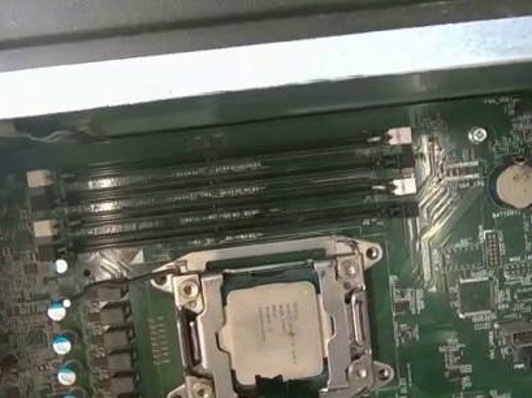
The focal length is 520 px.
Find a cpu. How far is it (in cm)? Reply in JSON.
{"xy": [275, 332], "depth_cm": 22.5}
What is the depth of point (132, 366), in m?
0.229
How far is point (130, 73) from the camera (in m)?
0.076
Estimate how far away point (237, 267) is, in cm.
22.8
